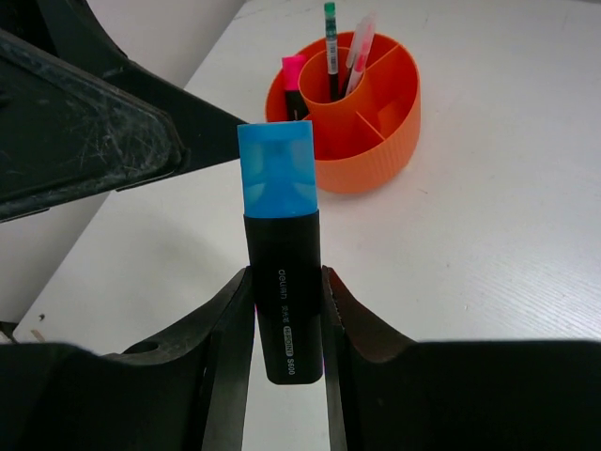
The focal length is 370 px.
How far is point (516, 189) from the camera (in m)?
0.359
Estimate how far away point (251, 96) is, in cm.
51.1
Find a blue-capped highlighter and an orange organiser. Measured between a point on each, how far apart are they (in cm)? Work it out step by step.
Blue-capped highlighter: pixel (276, 150), depth ≈ 12.2 cm
Orange organiser: pixel (366, 132), depth ≈ 33.5 cm
Difference in the image plane ≈ 9.1 cm
Depth difference = 33.5 - 12.2 = 21.3 cm
Distance = sqrt(difference in the image plane^2 + depth difference^2) = sqrt(9.1^2 + 21.3^2) = 23.2 cm
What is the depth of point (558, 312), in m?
0.315
